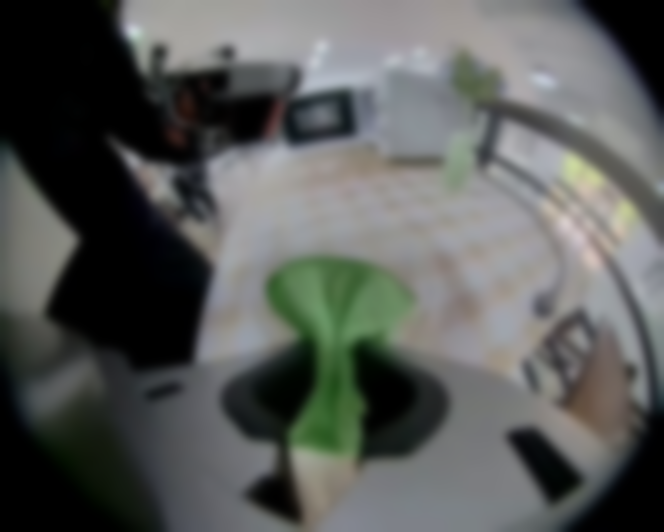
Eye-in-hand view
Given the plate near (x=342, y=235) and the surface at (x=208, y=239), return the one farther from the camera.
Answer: Probably the surface at (x=208, y=239).
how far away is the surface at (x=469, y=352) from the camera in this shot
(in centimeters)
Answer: Estimated at 11.6 cm.
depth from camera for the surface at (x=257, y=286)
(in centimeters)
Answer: Depth: 20.4 cm.
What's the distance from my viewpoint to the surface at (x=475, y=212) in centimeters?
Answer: Maybe 23.8 cm.
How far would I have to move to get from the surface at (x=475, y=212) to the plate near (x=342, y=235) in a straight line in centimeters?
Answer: It comes to 26.9 cm.
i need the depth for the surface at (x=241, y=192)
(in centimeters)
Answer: The camera is 251.6 cm from the surface at (x=241, y=192).
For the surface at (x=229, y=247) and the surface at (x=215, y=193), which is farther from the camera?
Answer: Probably the surface at (x=215, y=193).
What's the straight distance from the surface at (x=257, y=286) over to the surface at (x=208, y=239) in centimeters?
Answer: Around 225.9 cm, point to point.
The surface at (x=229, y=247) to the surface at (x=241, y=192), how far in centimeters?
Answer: approx 301.6 cm
